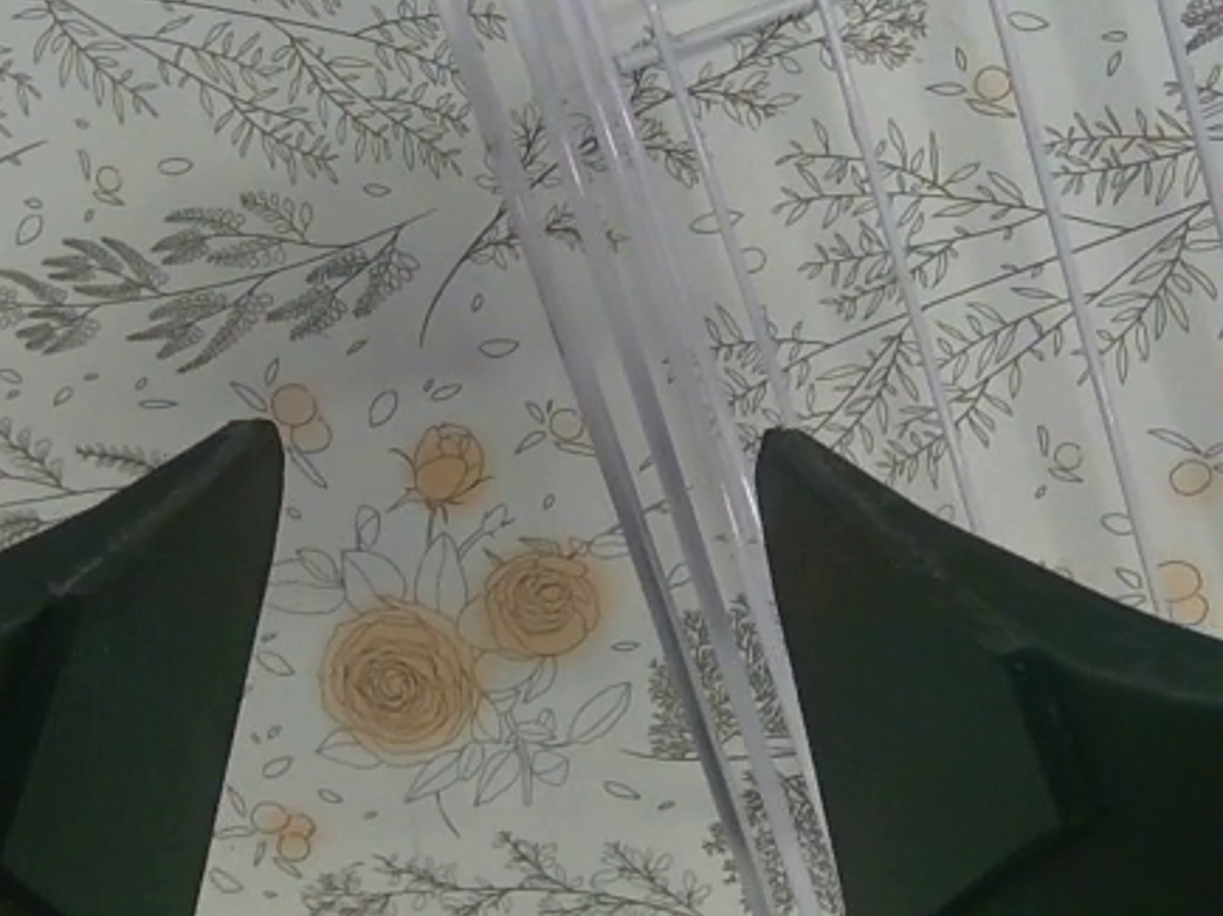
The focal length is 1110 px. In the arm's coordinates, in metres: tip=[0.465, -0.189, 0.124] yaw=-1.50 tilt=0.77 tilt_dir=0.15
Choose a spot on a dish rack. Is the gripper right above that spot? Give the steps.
Dish rack: at (677, 407)
Where the gripper would land: (558, 348)
Gap right in the image ≈ 0.027 m
Gap up in the image ≈ -0.013 m
Image right, in the arm's axes = (cos(yaw), sin(yaw)) = (cos(-1.50), sin(-1.50)) = (0.071, -0.997)
Image up, in the arm's axes = (-sin(yaw), cos(yaw)) = (0.997, 0.071)
Move = gap right × image right + gap up × image up = 0.027 × (0.071, -0.997) + (-0.013) × (0.997, 0.071) = (-0.011, -0.028) m
New position = tip + move = (0.465, -0.189) + (-0.011, -0.028) = (0.454, -0.217) m
Length of the move = √((-0.011)² + (-0.028)²) = 0.030 m
Lined up (within 0.02 m)? 0.030 ≥ 0.02, so no
